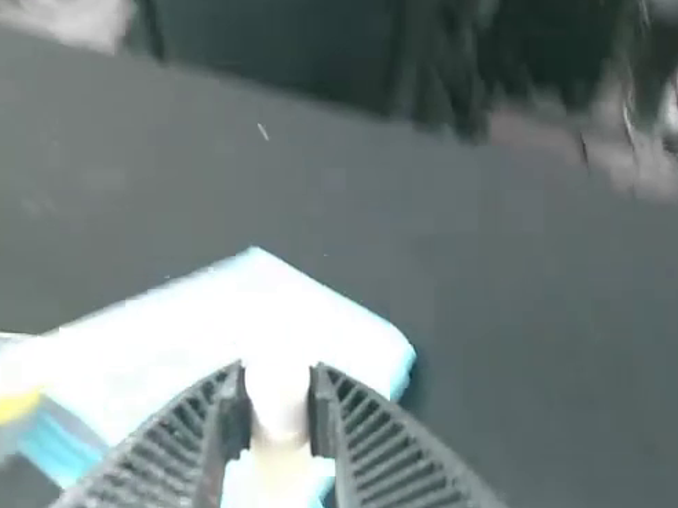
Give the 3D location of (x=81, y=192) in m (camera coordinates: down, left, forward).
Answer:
(-0.044, 0.183, 0.442)

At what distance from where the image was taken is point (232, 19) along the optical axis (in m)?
0.738

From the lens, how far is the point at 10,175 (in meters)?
0.451

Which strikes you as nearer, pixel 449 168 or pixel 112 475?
pixel 112 475

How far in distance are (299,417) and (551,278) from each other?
1.028 ft

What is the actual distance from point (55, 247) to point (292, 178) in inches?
6.63

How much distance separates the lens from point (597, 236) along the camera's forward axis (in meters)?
0.424

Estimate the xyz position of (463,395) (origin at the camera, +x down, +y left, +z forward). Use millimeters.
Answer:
(80, -70, 354)

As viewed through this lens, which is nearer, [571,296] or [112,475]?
[112,475]

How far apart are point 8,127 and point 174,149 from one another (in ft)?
0.453

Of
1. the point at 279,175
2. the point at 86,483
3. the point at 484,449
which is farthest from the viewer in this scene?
the point at 279,175

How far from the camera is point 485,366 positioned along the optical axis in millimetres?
365

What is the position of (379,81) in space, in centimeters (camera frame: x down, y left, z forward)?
(-20.5, -4.8, 75.5)

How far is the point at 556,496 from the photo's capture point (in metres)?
0.322

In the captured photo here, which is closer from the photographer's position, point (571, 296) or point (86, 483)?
point (86, 483)

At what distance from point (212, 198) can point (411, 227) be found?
14.1cm

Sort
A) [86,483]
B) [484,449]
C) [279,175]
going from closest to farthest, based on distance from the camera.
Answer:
[86,483] < [484,449] < [279,175]

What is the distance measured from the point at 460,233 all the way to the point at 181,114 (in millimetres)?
239

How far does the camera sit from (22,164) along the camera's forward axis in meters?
0.459

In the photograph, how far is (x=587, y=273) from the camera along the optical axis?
1.332 ft

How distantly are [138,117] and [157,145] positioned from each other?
1.50 inches

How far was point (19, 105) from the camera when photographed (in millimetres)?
505

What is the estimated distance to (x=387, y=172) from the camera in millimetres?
458
